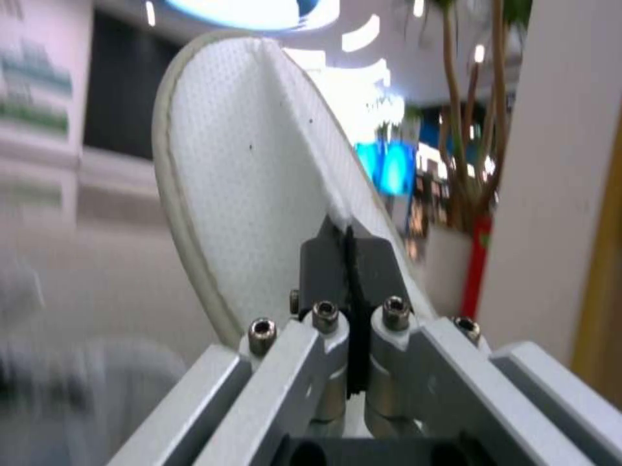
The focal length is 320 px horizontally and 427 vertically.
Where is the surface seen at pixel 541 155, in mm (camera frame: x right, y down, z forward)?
(933, -234, 1261)

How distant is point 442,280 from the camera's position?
178.9cm

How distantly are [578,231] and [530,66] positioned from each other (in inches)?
21.33

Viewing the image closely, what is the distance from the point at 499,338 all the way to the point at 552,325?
0.677 feet

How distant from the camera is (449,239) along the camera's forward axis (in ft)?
5.70

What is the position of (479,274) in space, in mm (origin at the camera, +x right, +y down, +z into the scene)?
(842, 163, 1570)

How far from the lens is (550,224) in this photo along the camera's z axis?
1.21 meters

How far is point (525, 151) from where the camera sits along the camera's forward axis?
1.31 m

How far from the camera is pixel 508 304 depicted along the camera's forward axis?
1.32 metres

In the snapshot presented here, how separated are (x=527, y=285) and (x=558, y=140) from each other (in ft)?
1.45

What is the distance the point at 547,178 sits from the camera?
4.062 feet

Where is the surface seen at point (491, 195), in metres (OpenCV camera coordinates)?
(1.028, -0.160, 1.783)

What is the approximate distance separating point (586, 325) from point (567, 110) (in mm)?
845

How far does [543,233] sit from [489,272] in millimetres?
243

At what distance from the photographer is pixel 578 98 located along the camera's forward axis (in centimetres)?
114.0

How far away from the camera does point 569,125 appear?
116.3cm

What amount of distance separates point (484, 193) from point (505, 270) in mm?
580

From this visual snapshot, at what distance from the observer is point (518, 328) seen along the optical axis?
4.200 ft
